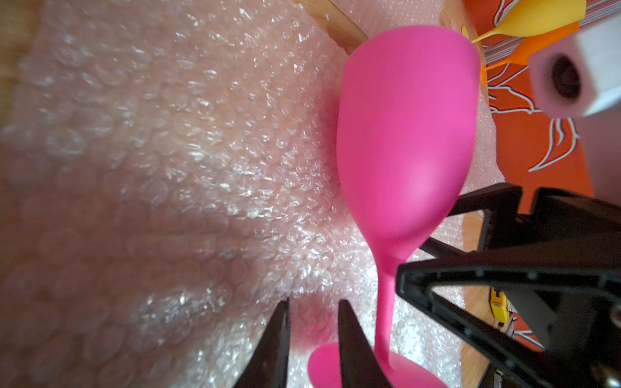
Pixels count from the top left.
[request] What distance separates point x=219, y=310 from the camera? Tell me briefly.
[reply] The depth is 0.098 m.
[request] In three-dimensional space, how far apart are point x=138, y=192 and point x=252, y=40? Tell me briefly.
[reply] It's about 0.092 m.
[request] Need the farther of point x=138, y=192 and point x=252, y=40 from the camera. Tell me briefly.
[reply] It would be point x=252, y=40.
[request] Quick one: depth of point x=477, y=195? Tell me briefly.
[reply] Maybe 0.147 m.
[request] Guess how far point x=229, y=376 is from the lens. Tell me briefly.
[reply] It's roughly 0.098 m from the lens.
